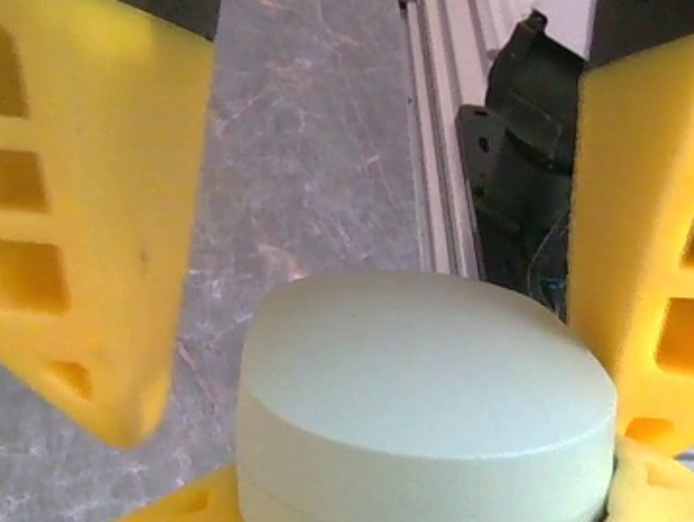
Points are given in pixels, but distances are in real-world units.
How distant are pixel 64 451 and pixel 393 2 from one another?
45.7 cm

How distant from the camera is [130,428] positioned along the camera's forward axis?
4.03 inches

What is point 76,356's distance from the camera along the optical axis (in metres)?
0.095

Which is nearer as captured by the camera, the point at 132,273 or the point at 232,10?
the point at 132,273

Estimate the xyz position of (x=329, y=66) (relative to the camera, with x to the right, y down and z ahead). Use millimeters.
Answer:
(-13, -149, 579)

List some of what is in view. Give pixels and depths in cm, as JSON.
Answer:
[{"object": "mint case", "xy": [426, 464], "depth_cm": 6.3}]

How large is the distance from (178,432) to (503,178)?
0.794ft

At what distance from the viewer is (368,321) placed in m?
0.084

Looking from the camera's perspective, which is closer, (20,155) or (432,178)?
(20,155)

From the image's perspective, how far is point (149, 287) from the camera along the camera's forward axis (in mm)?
106

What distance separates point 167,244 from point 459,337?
5.0cm

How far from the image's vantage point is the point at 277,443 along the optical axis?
0.229ft

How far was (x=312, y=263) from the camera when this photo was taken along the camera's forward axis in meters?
0.456

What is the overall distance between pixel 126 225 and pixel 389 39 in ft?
1.811

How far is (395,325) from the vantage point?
0.083 meters

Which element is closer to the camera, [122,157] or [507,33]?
[122,157]

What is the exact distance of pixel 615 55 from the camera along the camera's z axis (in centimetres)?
10.1

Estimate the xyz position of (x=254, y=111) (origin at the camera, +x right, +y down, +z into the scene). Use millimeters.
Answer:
(-64, -105, 531)
